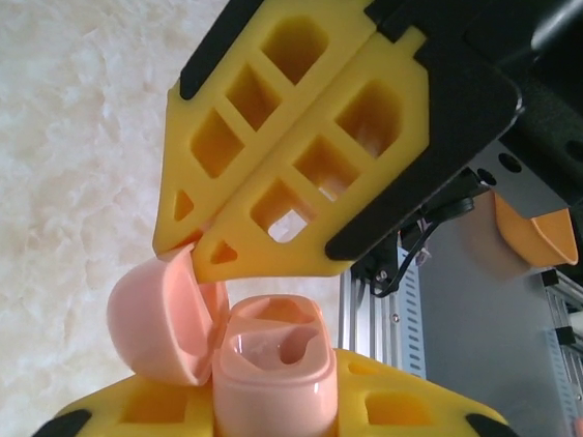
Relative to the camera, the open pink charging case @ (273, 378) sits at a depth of 60 millimetres.
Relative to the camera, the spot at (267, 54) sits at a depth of 78 millimetres.
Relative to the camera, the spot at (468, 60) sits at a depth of 63 millimetres.
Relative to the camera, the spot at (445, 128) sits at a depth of 66 millimetres.
